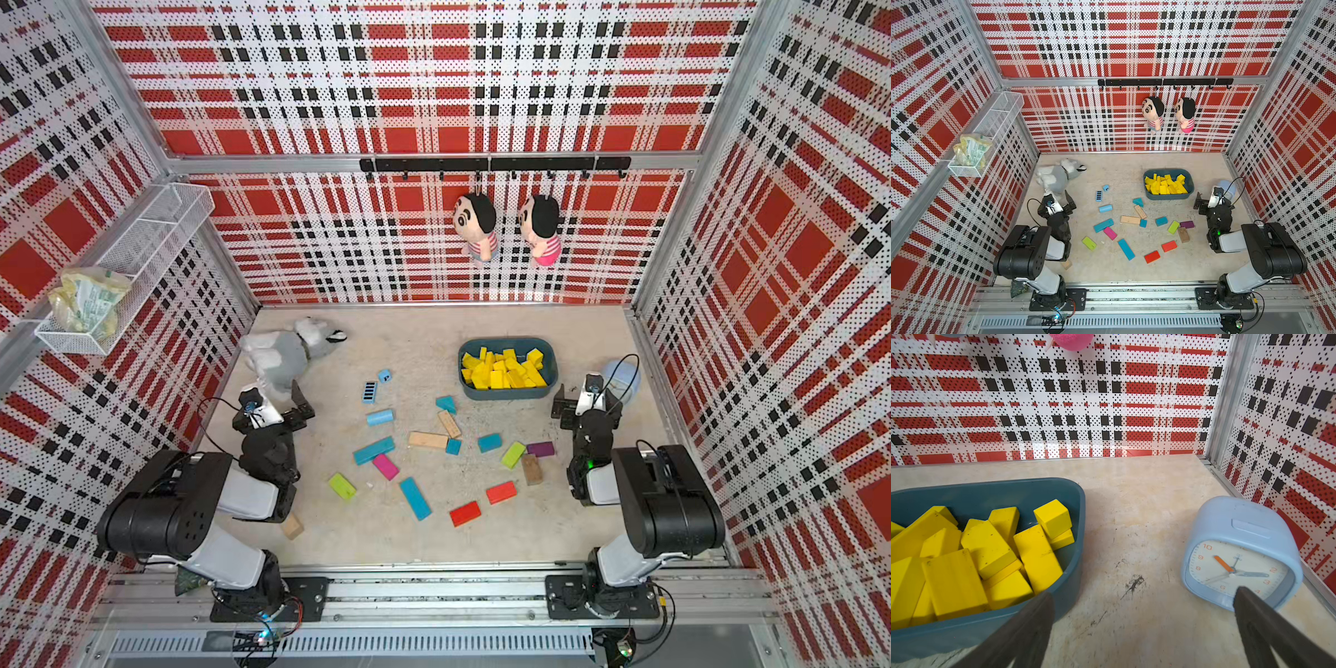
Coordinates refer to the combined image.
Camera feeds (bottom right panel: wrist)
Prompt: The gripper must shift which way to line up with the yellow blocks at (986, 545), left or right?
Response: left

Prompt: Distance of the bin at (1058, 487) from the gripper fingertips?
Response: roughly 19.4 centimeters

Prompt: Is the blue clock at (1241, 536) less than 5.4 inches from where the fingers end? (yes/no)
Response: yes

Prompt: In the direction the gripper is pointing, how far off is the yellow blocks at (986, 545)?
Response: roughly 8.7 centimeters

